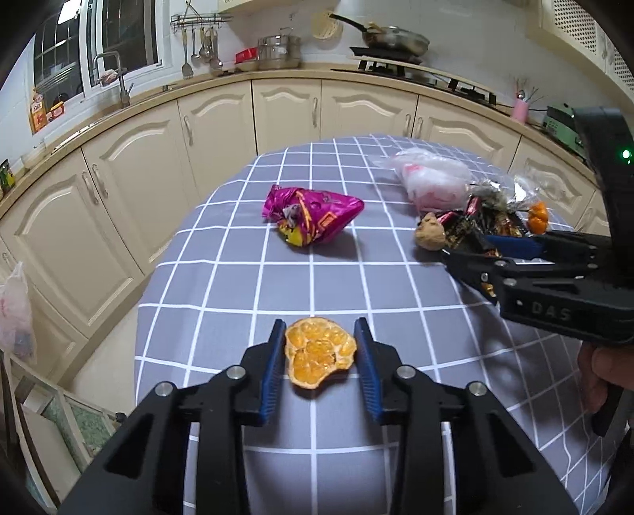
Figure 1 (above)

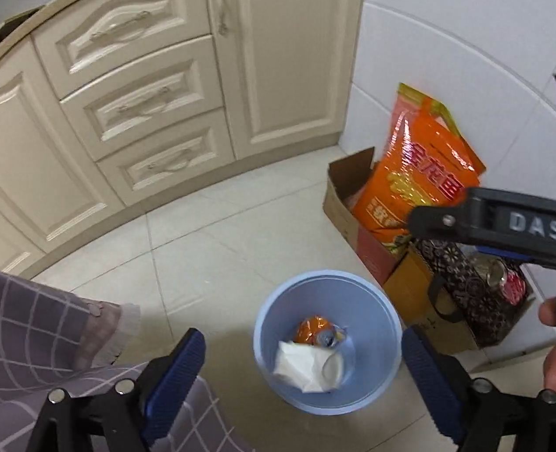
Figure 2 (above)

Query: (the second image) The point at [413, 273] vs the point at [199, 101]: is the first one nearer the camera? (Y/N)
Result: Y
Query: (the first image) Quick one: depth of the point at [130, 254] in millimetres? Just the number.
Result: 799
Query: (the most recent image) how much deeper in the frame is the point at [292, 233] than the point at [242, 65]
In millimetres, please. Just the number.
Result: 205
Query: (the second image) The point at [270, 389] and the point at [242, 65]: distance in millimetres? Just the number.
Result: 831
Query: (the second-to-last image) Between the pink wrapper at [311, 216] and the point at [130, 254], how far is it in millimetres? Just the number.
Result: 1011
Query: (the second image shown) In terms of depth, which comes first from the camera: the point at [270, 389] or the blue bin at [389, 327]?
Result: blue bin at [389, 327]
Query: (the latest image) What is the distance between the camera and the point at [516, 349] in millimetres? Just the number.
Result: 444
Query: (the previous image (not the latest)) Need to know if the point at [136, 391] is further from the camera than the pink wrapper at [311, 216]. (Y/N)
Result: N
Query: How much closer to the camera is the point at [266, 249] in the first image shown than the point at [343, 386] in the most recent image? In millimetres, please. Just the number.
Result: 359
